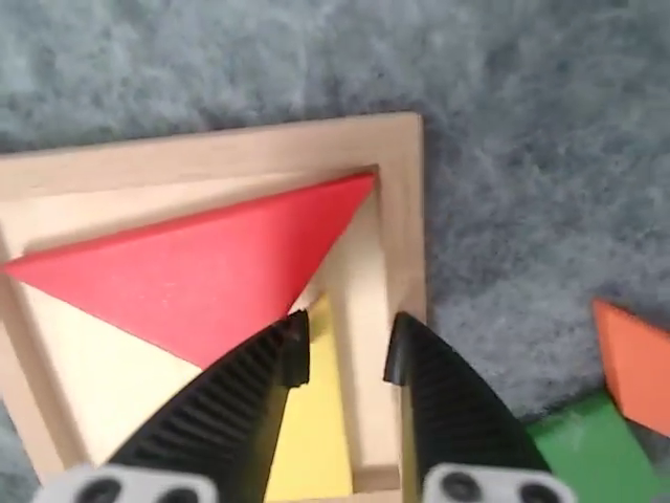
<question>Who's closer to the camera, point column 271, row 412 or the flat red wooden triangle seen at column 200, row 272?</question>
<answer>point column 271, row 412</answer>
